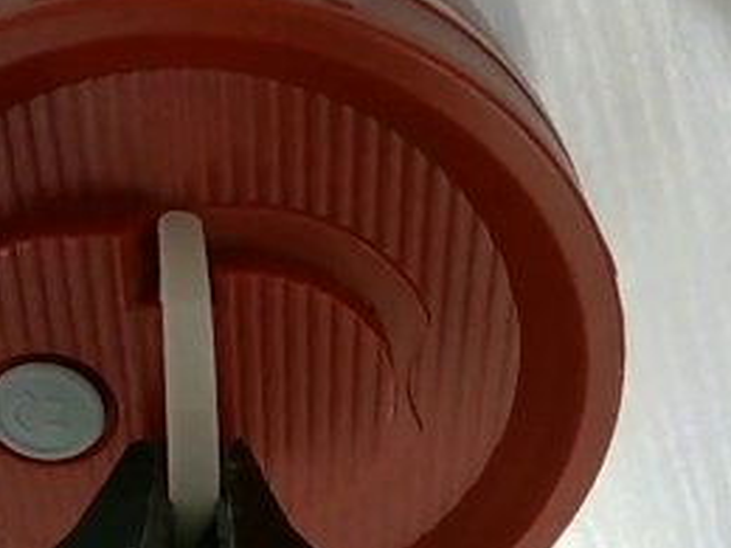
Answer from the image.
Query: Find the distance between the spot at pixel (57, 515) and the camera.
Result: 14.7 cm
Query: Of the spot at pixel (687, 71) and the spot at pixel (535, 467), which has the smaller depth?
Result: the spot at pixel (535, 467)
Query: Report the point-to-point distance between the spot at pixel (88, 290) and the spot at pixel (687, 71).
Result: 10.9 cm
